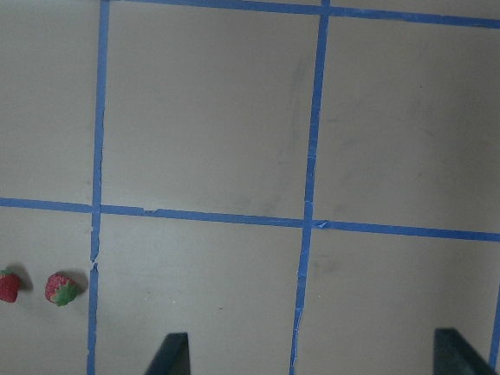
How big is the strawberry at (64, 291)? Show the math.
Real size ≈ 3.3 cm
Opposite edges: (47, 283), (74, 297)
Size in pixels = sqrt((74 - 47)^2 + (297 - 283)^2) = 30 px
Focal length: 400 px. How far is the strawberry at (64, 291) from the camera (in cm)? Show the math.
Depth = focal length * real size / size in pixels = 400 * 3.3 / 30 = 44.0 cm
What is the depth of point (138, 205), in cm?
46.2
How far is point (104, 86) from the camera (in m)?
0.447
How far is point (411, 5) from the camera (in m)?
0.438
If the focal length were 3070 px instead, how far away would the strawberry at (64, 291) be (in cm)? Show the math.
Depth = focal length * real size / size in pixels = 3070 * 3.3 / 30 = 337.7 cm
